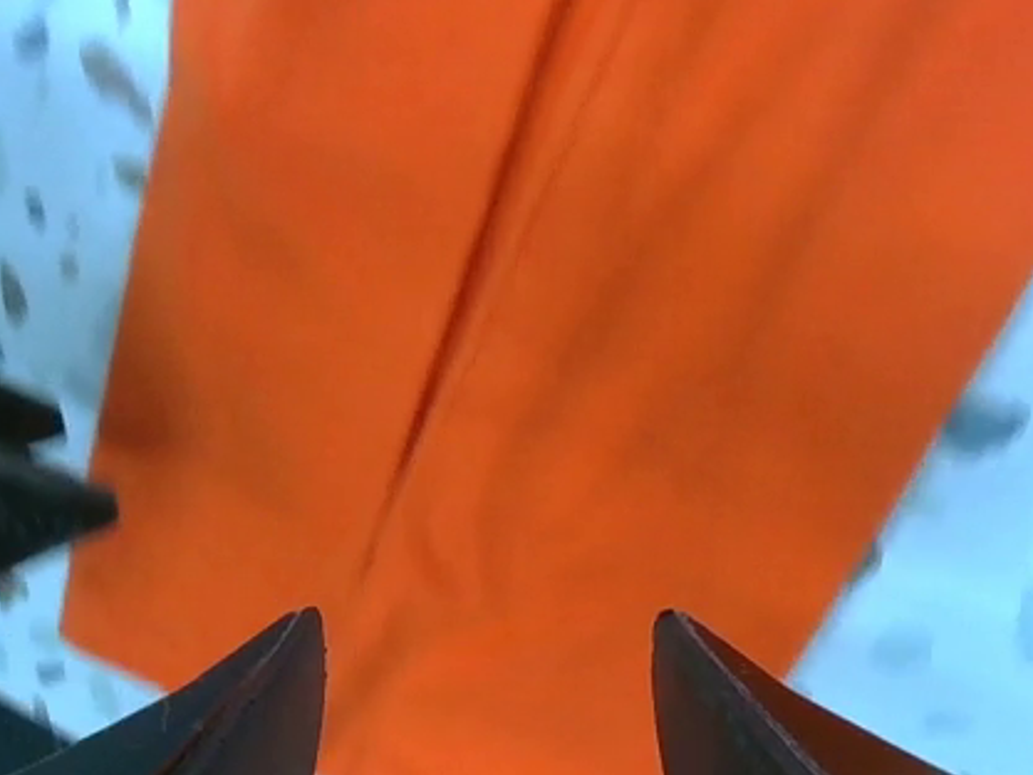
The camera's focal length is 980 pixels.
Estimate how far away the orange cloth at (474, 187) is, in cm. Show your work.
True size ≈ 21.9 cm
Endpoints: (177, 8), (919, 455)
Size in the image = √((919 - 177)² + (455 - 8)²) = 866 px
Distance from the camera = focal length · true size / size in the image = 980 · 21.9 / 866 = 24.8 cm
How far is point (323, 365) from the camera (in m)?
0.268
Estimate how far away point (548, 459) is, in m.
0.248
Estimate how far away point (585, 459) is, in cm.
24.4
